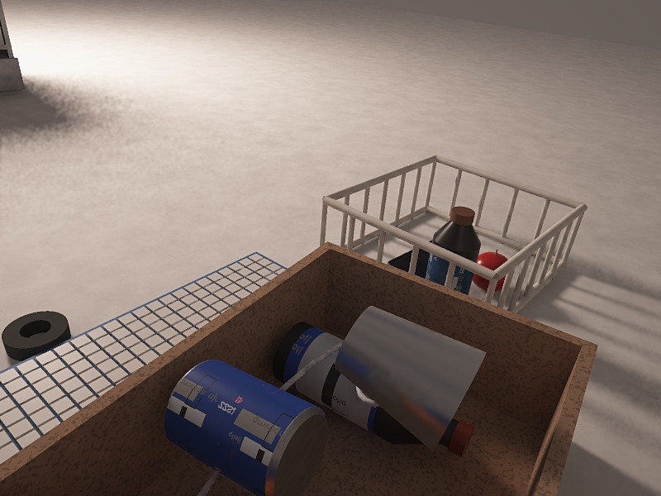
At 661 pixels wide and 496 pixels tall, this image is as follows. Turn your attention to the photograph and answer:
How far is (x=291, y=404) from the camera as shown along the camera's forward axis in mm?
362

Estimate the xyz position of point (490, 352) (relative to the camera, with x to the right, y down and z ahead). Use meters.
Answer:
(0.165, 0.108, 0.514)

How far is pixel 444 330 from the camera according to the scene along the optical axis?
535 millimetres

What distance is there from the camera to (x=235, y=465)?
34.7 centimetres

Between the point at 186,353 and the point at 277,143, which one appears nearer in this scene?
the point at 186,353

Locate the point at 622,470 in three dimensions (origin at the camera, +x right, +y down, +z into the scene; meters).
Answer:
(0.284, 0.217, 0.486)

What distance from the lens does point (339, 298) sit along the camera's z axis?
0.60m

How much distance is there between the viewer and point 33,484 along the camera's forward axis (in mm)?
327

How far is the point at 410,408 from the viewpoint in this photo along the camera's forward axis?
377 millimetres

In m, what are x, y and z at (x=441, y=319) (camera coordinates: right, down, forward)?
(0.118, 0.076, 0.532)

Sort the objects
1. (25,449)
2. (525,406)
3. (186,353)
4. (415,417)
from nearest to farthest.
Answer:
(25,449) < (415,417) < (186,353) < (525,406)

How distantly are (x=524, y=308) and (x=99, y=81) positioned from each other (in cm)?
158.2

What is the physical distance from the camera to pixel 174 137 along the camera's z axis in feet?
4.08

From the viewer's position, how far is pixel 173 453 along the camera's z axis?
0.45 m

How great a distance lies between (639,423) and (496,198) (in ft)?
1.94

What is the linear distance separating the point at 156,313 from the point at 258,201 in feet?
1.28

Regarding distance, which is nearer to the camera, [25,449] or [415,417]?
[25,449]

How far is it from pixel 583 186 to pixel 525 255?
2.163 ft

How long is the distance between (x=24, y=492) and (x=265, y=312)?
243 mm

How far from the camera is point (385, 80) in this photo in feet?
6.72

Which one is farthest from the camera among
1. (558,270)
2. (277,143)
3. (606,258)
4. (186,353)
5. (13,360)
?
(277,143)

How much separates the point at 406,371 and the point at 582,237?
0.69 m
